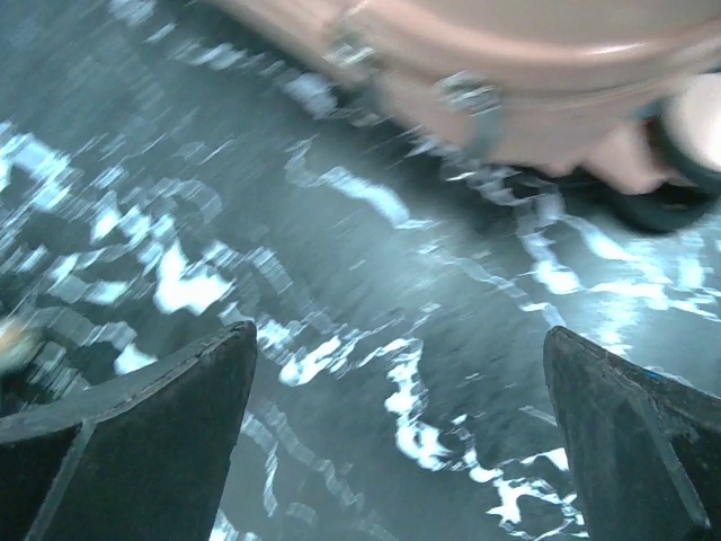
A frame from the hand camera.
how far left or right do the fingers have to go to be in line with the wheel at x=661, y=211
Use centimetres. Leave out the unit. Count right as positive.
12.5

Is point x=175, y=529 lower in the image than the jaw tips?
Yes.

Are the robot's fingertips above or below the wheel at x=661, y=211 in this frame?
Below.

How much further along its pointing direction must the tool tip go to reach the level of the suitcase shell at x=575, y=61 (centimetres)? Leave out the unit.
4.3

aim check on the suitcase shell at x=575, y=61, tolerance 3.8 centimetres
No.

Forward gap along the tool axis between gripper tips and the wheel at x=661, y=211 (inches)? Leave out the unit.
3.6

